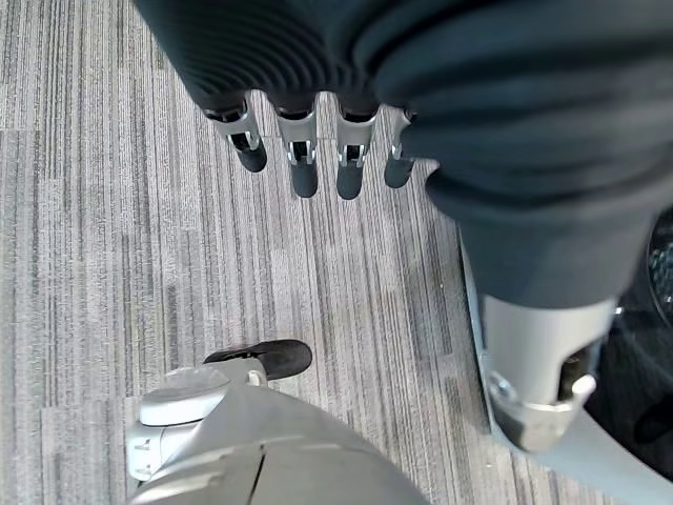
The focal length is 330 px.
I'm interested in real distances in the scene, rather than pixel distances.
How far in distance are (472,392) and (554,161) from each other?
68.4 cm

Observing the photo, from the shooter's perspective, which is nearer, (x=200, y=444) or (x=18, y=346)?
(x=200, y=444)

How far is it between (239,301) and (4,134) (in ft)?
1.541

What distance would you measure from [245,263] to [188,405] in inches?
12.88

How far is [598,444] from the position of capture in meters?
0.439

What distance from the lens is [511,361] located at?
0.084 metres

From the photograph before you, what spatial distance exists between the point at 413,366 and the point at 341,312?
17.4cm

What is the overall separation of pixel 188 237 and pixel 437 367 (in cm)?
51.9

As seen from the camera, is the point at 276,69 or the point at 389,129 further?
the point at 389,129

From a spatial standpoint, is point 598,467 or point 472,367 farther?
point 472,367

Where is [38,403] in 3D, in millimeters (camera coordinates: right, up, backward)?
(-465, -202, -496)

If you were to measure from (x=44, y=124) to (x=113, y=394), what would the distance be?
0.463 meters

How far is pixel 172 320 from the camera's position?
55.1 cm

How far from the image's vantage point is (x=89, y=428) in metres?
0.506

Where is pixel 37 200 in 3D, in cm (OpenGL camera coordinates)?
(-49.9, 11.4, -53.2)

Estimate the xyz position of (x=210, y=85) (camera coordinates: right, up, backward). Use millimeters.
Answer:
(-35, 49, -87)

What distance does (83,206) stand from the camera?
0.546 m

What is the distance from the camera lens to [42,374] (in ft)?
1.647

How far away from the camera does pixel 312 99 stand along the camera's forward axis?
0.110 m

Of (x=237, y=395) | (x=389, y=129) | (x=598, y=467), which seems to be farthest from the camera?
(x=389, y=129)

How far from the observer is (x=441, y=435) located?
2.024ft

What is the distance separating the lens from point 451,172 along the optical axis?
0.064 m

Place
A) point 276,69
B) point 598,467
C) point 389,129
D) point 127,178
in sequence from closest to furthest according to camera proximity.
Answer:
point 276,69
point 598,467
point 127,178
point 389,129
